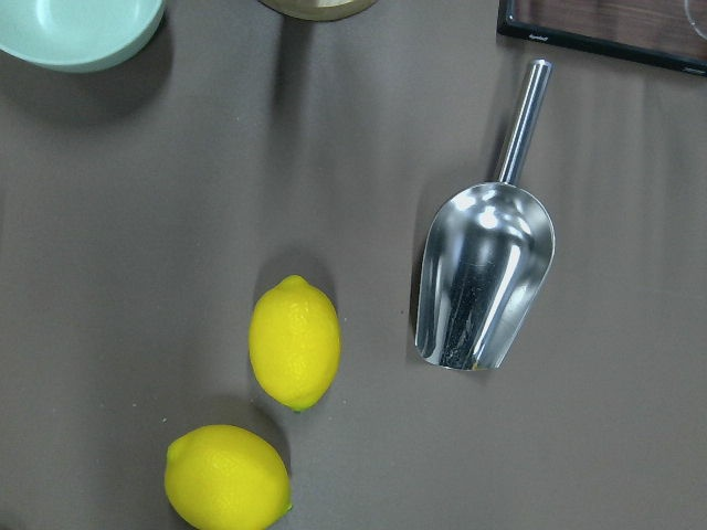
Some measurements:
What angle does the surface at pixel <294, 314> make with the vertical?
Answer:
70 degrees
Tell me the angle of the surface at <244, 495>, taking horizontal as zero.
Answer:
14 degrees
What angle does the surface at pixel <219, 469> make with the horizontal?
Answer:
22 degrees
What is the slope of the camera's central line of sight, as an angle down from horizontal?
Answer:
82 degrees
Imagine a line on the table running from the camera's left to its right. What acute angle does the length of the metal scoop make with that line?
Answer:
82 degrees
